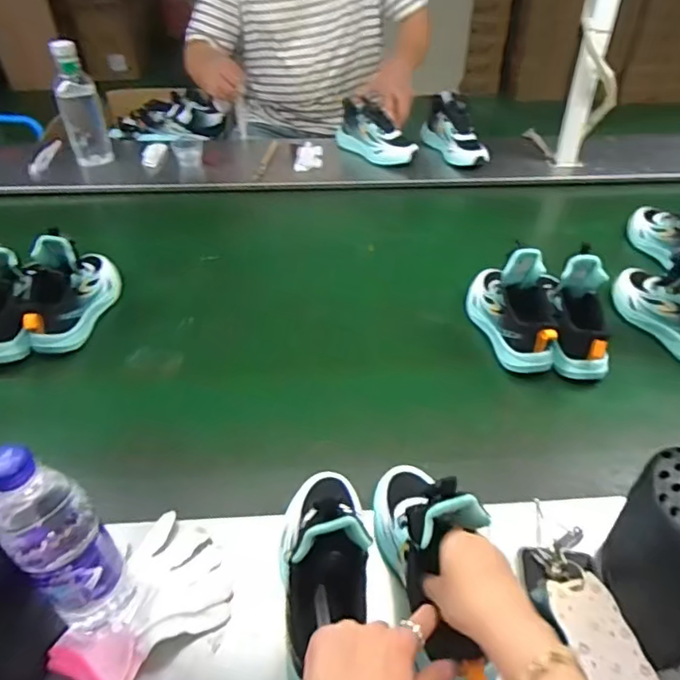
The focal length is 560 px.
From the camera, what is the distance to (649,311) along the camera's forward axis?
32.55 inches

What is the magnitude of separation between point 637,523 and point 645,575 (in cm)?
4.4

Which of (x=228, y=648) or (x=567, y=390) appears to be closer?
(x=228, y=648)

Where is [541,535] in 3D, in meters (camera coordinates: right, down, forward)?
(0.212, 0.203, 0.585)

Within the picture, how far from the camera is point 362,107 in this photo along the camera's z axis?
122.1cm

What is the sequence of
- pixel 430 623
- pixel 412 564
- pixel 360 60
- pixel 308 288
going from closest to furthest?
pixel 430 623, pixel 412 564, pixel 308 288, pixel 360 60

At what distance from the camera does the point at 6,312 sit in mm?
793

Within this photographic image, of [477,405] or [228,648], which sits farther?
[477,405]

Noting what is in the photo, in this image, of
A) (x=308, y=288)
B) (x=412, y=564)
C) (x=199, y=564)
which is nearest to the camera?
(x=412, y=564)

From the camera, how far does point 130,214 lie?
1.139m

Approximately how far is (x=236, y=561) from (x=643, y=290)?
2.342 ft

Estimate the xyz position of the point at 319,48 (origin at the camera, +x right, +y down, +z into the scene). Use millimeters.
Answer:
(-53, -778, 1454)

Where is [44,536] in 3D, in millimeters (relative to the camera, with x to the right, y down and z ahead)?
(-226, 150, 439)

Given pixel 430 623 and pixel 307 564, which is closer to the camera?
pixel 430 623

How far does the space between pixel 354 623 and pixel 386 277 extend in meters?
0.732

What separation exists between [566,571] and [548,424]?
24.6 centimetres

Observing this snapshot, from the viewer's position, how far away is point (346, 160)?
125.9cm

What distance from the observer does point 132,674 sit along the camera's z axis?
19.26 inches

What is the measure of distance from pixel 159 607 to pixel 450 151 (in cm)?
106.1

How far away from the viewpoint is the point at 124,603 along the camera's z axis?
0.522m

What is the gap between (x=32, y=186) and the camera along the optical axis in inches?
47.08

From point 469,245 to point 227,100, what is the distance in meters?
0.616

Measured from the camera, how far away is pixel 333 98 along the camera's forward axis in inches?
58.81
